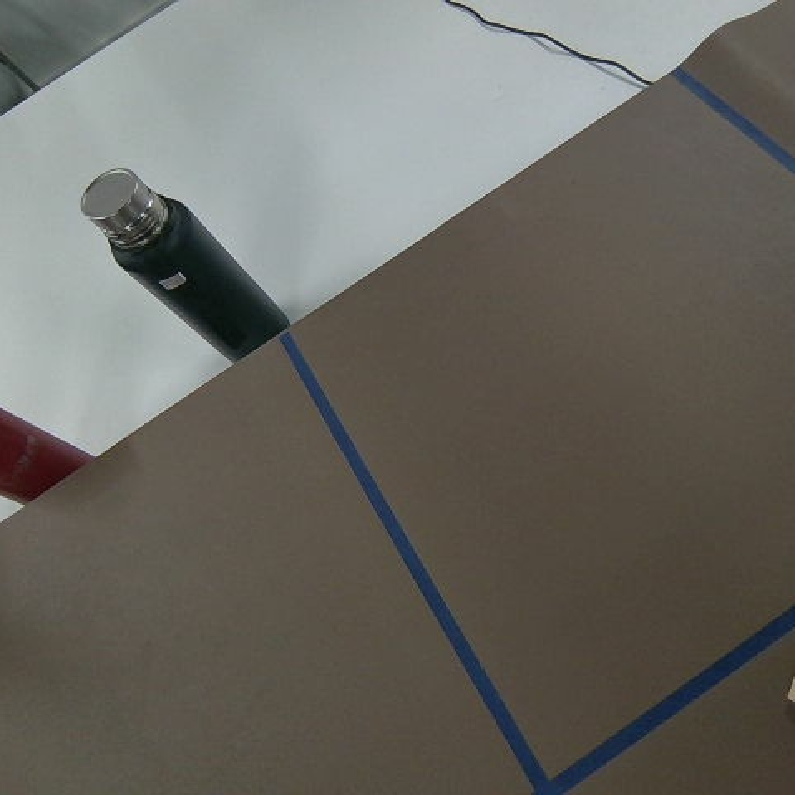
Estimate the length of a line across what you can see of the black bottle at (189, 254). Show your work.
Actual size ≈ 6.8 cm
Edge pixels: (151, 293), (210, 234)
Size in pixels = √((210 − 151)² + (293 − 234)²) = 83 px
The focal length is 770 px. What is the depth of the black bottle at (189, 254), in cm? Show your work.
Depth = focal length × actual size ÷ size in pixels = 770 × 6.8 ÷ 83 = 63.1 cm
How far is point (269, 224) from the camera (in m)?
0.841
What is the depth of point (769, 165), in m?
0.594
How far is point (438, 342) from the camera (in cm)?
59.8
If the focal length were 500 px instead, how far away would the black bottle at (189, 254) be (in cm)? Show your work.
Depth = focal length × actual size ÷ size in pixels = 500 × 6.8 ÷ 83 = 41.0 cm
